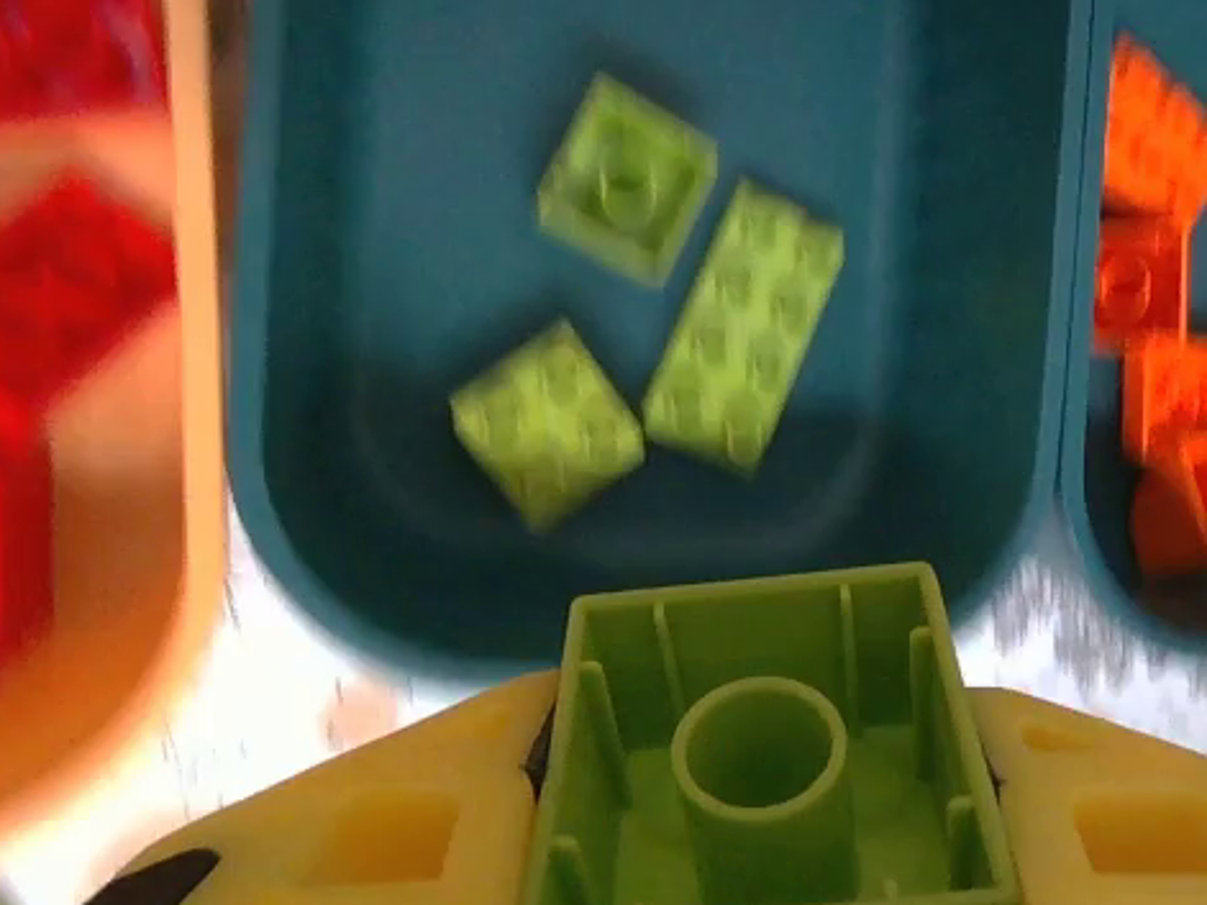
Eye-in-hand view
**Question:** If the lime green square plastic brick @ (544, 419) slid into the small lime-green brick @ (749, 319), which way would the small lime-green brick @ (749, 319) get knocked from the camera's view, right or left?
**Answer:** right

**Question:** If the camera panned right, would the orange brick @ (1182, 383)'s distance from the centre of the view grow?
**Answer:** no

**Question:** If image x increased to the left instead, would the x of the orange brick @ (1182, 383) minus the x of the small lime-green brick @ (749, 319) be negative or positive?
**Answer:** negative

